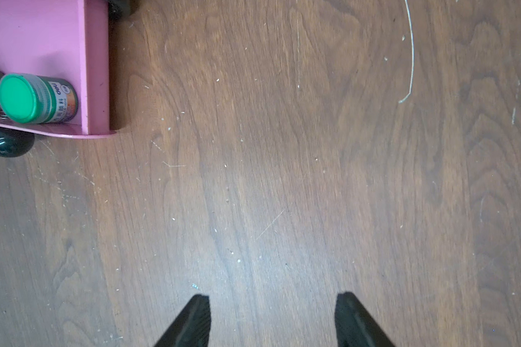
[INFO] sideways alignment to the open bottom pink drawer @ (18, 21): 22.4 cm left
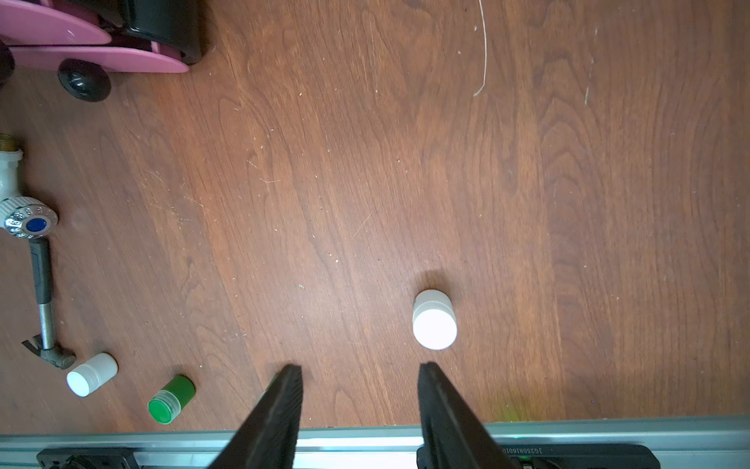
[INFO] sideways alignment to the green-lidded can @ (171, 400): 21.8 cm left
